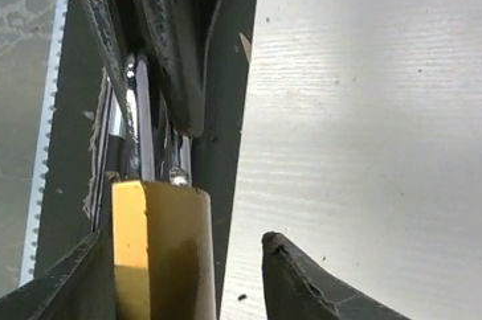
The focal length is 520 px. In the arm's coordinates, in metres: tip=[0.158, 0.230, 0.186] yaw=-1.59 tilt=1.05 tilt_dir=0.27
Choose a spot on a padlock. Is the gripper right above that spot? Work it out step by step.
Padlock: pixel (162, 216)
Where the gripper would land: (186, 242)
Error right in the picture ≈ 0.009 m (as if seen from straight overhead; perspective puts the point's pixel left of the landing spot)
Error up in the picture ≈ 0.006 m
Picture right, in the arm's axes = (cos(yaw), sin(yaw)) = (cos(-1.59), sin(-1.59)) = (-0.019, -1.000)
Picture up, in the arm's axes = (-sin(yaw), cos(yaw)) = (1.000, -0.019)
Move = error right × picture right + error up × picture up = 0.009 × (-0.019, -1.000) + 0.006 × (1.000, -0.019) = (0.006, -0.009) m
Target = tip + move = (0.158, 0.230) + (0.006, -0.009) = (0.164, 0.221) m
Distance to move = √(0.006² + (-0.009)²) = 0.011 m
Lined up (within 0.02 m)? 0.011 < 0.02, so yes
